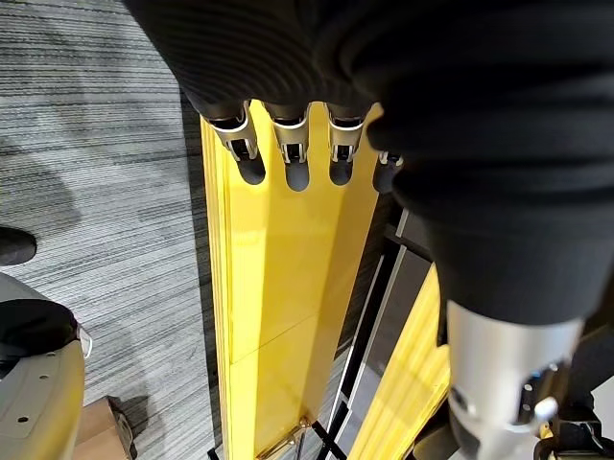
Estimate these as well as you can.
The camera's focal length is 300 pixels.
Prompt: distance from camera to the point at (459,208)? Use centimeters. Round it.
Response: 5 cm

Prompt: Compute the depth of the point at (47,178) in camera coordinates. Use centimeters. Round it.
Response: 57 cm

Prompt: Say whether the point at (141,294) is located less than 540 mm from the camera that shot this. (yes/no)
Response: No

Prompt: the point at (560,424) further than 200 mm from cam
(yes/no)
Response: Yes

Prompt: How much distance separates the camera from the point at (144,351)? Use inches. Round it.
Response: 36 in

